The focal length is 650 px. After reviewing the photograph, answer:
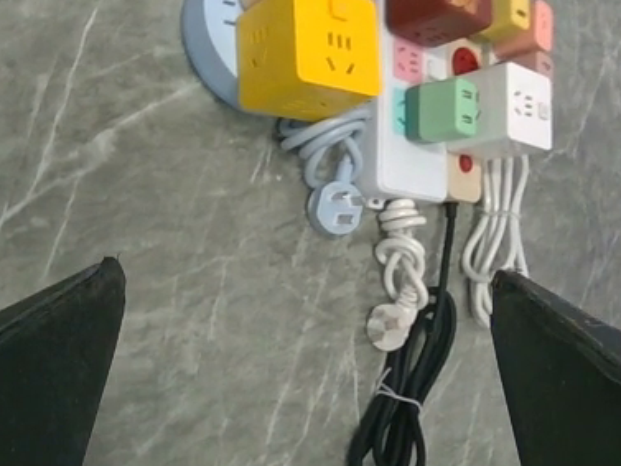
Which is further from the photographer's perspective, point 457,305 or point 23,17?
point 457,305

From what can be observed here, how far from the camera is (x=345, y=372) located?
1.524 feet

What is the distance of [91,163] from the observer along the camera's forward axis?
351 mm

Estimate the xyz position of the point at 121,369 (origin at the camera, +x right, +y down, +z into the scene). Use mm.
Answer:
(-103, 74, 359)

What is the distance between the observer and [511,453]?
0.59 metres

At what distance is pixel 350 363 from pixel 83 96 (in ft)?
0.84

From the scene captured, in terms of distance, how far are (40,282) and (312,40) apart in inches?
7.36

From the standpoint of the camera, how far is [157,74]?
1.242 ft

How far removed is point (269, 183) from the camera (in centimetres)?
42.8

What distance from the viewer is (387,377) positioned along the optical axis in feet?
1.57

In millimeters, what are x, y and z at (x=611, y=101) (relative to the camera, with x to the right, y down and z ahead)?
(370, -162, 770)

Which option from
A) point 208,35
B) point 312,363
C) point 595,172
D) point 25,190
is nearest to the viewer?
point 25,190

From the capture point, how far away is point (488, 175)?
55.5 centimetres

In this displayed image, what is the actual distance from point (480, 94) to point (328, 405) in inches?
9.81

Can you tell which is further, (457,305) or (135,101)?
(457,305)

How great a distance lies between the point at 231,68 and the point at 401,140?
0.490ft

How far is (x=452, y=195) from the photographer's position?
50.8 cm

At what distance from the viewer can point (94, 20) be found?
0.35 meters

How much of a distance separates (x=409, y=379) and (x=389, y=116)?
0.640ft

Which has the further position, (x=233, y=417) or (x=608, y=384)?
(x=233, y=417)

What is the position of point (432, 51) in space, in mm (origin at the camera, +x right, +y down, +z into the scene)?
(96, -142, 497)

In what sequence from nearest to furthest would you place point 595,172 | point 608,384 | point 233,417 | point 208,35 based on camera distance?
point 608,384 < point 208,35 < point 233,417 < point 595,172

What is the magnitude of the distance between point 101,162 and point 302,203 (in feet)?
0.47
